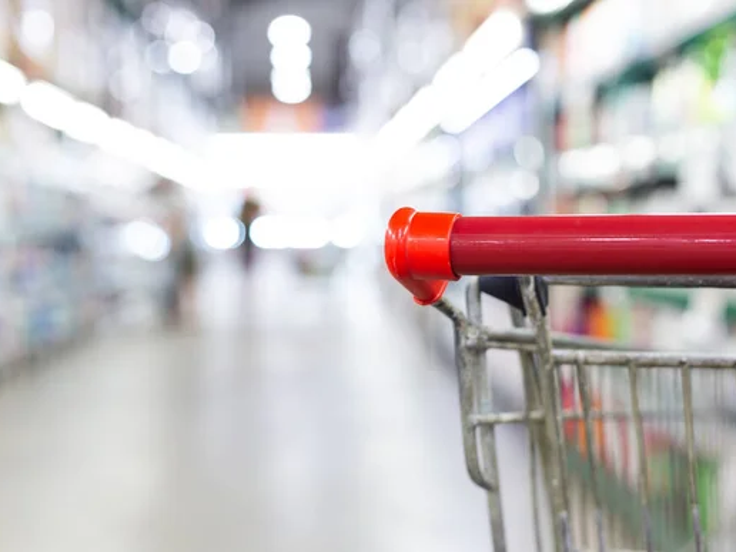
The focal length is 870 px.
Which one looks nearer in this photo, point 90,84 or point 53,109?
point 53,109

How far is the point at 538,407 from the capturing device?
1.23 meters

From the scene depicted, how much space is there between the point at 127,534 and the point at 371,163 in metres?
17.2

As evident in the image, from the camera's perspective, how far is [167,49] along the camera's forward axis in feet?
49.5

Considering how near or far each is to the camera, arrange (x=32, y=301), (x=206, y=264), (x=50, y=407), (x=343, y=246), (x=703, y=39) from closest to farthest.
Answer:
(x=703, y=39) → (x=50, y=407) → (x=32, y=301) → (x=206, y=264) → (x=343, y=246)

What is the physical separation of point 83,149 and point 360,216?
1577 centimetres

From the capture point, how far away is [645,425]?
2854 mm

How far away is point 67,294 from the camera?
8320mm

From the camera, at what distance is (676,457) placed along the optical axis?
2.22 meters

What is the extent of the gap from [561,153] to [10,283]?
4.37 metres

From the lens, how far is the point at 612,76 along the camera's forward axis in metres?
3.79

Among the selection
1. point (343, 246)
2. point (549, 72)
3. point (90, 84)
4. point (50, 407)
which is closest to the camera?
point (549, 72)

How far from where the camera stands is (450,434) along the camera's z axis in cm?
467

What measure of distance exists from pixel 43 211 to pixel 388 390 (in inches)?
149

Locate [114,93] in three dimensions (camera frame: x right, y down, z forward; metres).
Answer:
(-3.02, -2.18, 10.43)

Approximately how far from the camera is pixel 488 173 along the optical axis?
624cm

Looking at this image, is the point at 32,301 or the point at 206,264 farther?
the point at 206,264

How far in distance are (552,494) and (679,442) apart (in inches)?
61.7

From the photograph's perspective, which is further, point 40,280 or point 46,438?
point 40,280

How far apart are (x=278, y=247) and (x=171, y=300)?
15519 millimetres

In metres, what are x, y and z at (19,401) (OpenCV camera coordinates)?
(-2.24, 0.81, 5.64)

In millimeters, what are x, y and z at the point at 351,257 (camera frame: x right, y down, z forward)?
(-470, -533, 24959)

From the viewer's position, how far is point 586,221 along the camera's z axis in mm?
820
